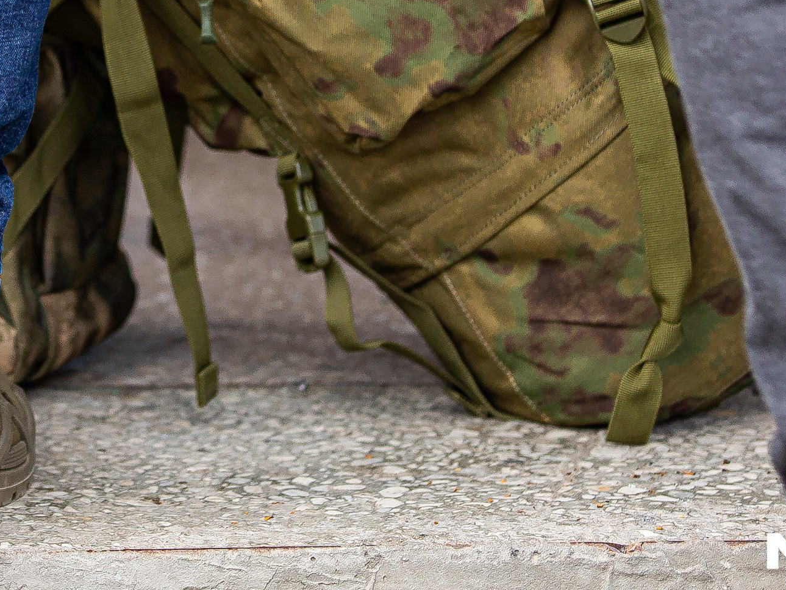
The plastic buckle on strap at column 306, row 213 sits one hundred fifty-seven centimetres from the camera.
The spot at pixel column 330, row 62 and the plastic buckle on strap at column 306, row 213 are twelve centimetres apart.
distance from the spot at pixel column 349, row 2 to the spot at pixel column 487, row 123 is roughly twelve centimetres
Measured from the camera, the spot at pixel column 330, row 62 is one hundred fifty-one centimetres away.
The spot at pixel column 487, row 123 sits one hundred fifty-two centimetres from the camera.
In this image, the depth of the spot at pixel column 349, row 2 is roughly one hundred fifty centimetres.
The spot at pixel column 296, row 81 lies at roughly one hundred fifty-four centimetres from the camera.
